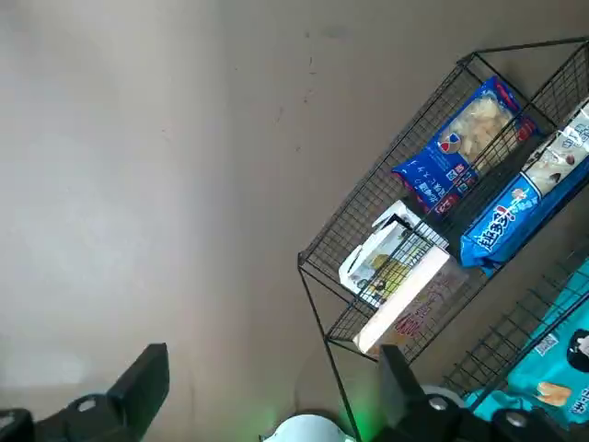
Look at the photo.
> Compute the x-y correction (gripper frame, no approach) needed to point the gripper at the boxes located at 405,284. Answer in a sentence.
Move 13.5 centimetres right and 4.8 centimetres down.
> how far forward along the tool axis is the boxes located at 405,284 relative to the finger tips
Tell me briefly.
25.5 centimetres.
